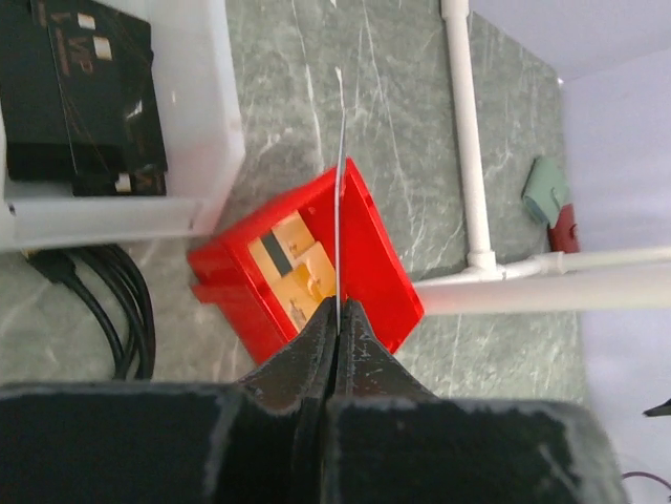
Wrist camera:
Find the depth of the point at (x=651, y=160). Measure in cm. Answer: about 78 centimeters
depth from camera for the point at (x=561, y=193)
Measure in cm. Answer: about 73 centimeters
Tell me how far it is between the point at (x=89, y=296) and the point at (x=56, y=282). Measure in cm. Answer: about 2 centimeters
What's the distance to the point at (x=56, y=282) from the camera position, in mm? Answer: about 260 millimeters
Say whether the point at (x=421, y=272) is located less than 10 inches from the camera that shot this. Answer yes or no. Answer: no
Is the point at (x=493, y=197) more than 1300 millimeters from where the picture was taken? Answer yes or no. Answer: no
